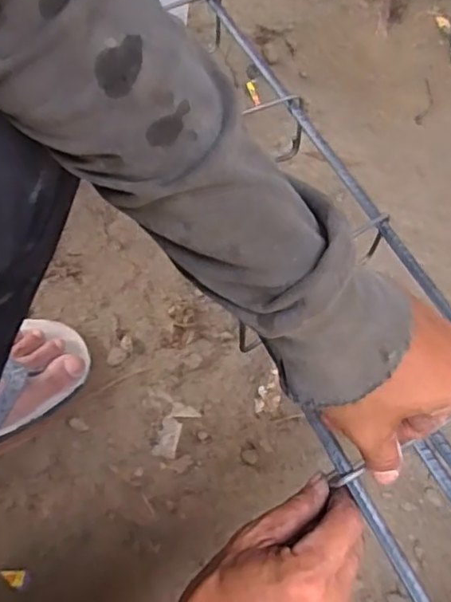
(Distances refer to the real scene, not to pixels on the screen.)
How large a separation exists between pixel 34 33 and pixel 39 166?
75 mm

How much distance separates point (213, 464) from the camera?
0.603 meters

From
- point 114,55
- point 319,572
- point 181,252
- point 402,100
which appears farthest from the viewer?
point 402,100

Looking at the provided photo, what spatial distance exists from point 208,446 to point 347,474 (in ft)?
0.851

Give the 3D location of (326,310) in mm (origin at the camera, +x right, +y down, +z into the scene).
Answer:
(44, 4, 261)

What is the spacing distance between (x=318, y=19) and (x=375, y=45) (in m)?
0.096

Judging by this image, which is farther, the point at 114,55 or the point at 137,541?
the point at 137,541

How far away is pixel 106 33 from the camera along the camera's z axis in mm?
217

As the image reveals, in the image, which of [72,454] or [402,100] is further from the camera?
[402,100]

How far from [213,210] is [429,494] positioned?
17.57 inches

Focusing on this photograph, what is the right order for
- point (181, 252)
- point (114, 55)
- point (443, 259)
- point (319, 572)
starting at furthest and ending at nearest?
point (443, 259) → point (319, 572) → point (181, 252) → point (114, 55)

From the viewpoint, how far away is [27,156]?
0.269 metres

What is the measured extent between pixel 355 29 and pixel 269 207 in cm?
72.4

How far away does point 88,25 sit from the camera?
8.24 inches

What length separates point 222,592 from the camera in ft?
1.128

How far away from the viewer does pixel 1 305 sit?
35.7 centimetres

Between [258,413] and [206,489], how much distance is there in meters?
0.088

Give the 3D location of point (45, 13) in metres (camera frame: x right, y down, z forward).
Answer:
(-0.060, -0.097, 0.209)

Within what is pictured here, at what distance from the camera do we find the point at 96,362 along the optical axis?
25.69 inches

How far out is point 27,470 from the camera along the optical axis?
61.6cm

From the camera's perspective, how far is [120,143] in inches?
9.19

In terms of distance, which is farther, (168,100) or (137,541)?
(137,541)

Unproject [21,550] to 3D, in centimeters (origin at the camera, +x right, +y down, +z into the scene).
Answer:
(-18.5, 22.8, 58.7)
